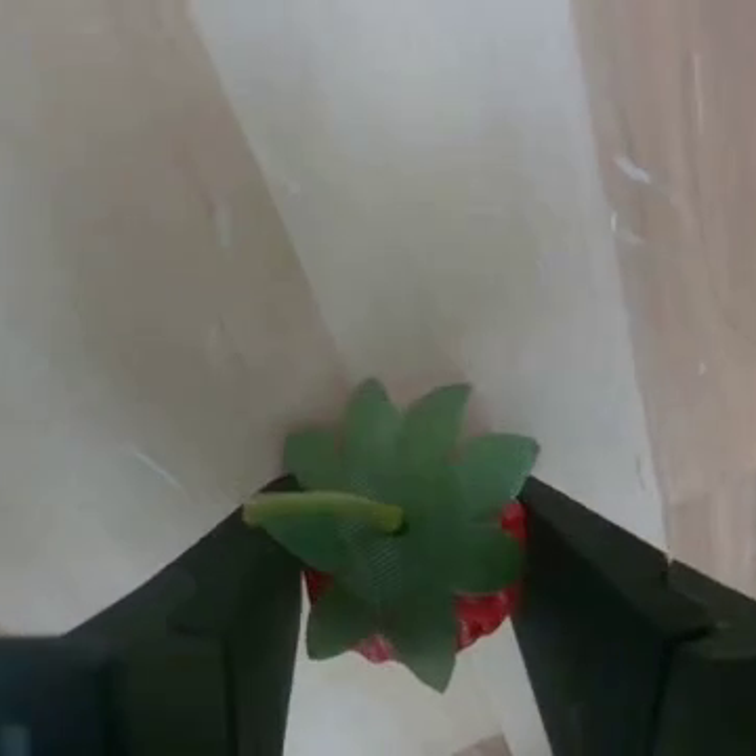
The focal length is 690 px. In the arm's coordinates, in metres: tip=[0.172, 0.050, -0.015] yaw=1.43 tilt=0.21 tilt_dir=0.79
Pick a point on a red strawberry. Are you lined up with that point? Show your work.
Red strawberry: pixel (481, 610)
Where the gripper would land: (403, 499)
Gap right in the picture ≈ 0.007 m
Gap up in the picture ≈ -0.004 m
Picture right, in the arm's axes = (cos(yaw), sin(yaw)) = (cos(1.43), sin(1.43)) = (0.140, 0.990)
Picture up, in the arm's axes = (-sin(yaw), cos(yaw)) = (-0.990, 0.140)
Move = gap right × picture right + gap up × picture up = 0.007 × (0.140, 0.990) + (-0.004) × (-0.990, 0.140) = (0.005, 0.006) m
Goal = tip + move = (0.172, 0.050) + (0.005, 0.006) = (0.177, 0.056) m
Length of the move = √(0.005² + 0.006²) = 0.008 m
Lined up (within 0.02 m)? 0.008 < 0.02, so yes
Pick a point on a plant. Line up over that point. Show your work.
Plant: pixel (402, 526)
Where the gripper would land: (403, 499)
Gap right in the picture ≈ -0.004 m
Gap up in the picture ≈ 0.007 m (measured in the arm's xy plane; from this camera angle, the point appears below the landing spot)
Picture right, in the arm's axes = (cos(yaw), sin(yaw)) = (cos(1.43), sin(1.43)) = (0.140, 0.990)
Picture up, in the arm's axes = (-sin(yaw), cos(yaw)) = (-0.990, 0.140)
Move = gap right × picture right + gap up × picture up = -0.004 × (0.140, 0.990) + 0.007 × (-0.990, 0.140) = (-0.007, -0.003) m
Goal = tip + move = (0.172, 0.050) + (-0.007, -0.003) = (0.165, 0.047) m
Length of the move = √((-0.007)² + (-0.003)²) = 0.008 m
Lined up to begin with (within 0.02 m)? 0.008 < 0.02, so yes
